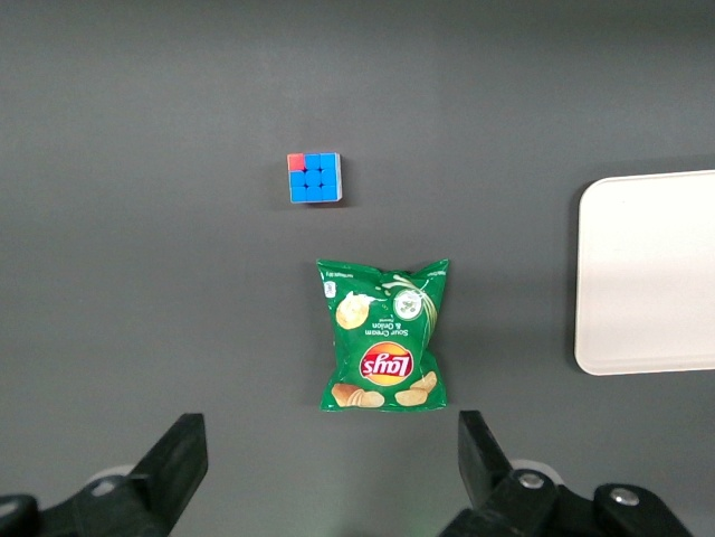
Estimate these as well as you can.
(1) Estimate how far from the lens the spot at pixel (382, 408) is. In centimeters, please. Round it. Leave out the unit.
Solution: 58
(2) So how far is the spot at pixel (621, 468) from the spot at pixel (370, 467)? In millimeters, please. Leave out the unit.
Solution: 366
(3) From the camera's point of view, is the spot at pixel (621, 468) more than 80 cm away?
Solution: no
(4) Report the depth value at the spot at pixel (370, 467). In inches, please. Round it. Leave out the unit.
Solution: 25
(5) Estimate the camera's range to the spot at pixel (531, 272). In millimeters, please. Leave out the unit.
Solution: 566
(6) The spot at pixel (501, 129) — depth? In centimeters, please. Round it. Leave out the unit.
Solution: 53
